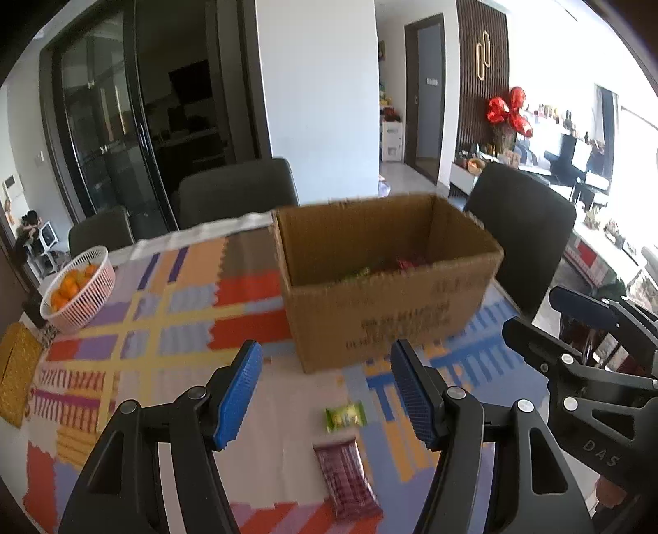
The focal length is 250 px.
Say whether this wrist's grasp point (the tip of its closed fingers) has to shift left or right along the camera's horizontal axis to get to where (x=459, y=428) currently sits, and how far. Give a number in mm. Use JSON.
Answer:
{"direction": "right", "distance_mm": 40}

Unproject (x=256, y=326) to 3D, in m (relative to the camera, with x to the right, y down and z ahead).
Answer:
(-0.103, 0.070, 0.362)

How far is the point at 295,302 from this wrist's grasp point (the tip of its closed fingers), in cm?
7.8

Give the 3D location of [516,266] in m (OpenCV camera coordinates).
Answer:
(0.578, -0.038, 0.606)

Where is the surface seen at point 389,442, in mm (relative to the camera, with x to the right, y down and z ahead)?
(69, 178, 228)

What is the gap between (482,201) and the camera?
0.684m

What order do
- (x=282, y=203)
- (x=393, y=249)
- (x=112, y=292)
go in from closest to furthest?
(x=393, y=249) < (x=112, y=292) < (x=282, y=203)

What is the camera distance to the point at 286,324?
36.2 cm

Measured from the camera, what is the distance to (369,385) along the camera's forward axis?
28.4 centimetres

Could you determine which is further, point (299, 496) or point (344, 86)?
point (344, 86)

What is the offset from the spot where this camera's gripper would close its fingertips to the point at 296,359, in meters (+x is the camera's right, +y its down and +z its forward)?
(-0.039, 0.070, 0.187)

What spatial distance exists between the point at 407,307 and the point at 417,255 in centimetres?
18.0

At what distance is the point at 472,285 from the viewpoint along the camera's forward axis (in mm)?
240

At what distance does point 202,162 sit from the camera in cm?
277.2

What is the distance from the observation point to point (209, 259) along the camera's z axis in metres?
0.498

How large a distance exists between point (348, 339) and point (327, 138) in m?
1.252

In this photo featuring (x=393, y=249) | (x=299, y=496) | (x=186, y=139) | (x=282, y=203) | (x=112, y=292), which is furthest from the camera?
(x=186, y=139)

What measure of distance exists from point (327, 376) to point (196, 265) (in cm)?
36.7

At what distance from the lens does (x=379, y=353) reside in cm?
29.8

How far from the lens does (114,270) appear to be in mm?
509

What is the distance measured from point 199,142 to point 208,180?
8.926 ft

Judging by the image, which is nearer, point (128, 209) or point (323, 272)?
point (323, 272)

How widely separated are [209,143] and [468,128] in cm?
298.6

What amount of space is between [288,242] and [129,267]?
1.619ft

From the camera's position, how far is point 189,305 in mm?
399

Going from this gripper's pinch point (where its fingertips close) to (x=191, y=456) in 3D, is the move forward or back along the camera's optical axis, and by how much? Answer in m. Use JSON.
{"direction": "back", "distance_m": 0.082}
